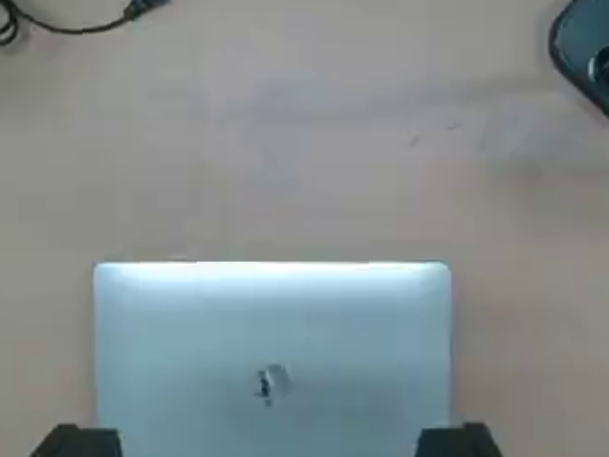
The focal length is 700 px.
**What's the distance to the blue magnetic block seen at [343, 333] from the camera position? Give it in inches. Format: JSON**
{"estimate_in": null}

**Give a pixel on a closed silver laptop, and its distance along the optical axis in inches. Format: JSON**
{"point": [273, 377], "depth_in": 24}

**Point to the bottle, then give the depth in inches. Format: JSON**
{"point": null, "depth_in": null}

